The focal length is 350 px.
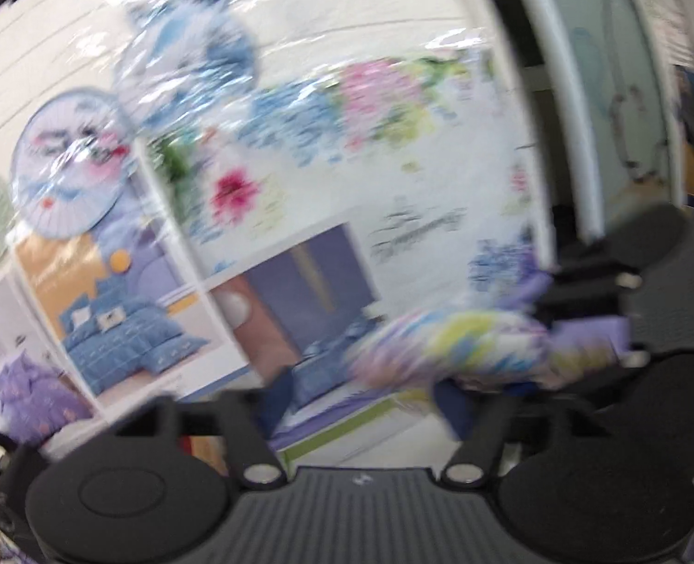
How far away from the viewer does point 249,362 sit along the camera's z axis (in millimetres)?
395

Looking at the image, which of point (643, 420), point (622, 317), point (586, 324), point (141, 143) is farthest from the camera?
point (141, 143)

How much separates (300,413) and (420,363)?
366 mm

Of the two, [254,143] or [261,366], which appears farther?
[261,366]

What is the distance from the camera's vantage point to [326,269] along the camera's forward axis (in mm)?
366

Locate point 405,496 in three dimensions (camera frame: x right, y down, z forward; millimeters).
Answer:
(10, 38, 51)

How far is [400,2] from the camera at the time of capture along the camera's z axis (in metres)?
0.346

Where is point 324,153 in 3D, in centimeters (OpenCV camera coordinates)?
(-2.5, -13.8, 35.3)

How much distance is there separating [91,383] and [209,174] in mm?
280

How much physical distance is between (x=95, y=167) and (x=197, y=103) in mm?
128

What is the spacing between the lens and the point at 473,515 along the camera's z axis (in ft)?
0.147

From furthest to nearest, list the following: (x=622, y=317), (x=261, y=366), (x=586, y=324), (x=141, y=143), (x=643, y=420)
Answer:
1. (x=261, y=366)
2. (x=141, y=143)
3. (x=586, y=324)
4. (x=622, y=317)
5. (x=643, y=420)

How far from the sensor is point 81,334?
0.987 feet

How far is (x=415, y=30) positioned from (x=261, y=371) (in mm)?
483

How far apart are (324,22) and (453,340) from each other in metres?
0.393

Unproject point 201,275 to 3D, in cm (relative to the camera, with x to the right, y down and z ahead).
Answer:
(-15.3, -0.7, 34.0)

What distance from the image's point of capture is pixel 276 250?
1.113 feet

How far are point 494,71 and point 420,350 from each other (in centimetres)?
47.0

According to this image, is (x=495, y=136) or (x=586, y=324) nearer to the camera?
(x=586, y=324)

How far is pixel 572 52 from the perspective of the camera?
443 millimetres

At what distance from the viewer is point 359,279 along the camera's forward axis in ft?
1.265

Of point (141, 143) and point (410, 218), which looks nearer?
point (141, 143)

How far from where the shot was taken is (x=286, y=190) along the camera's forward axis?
352 mm
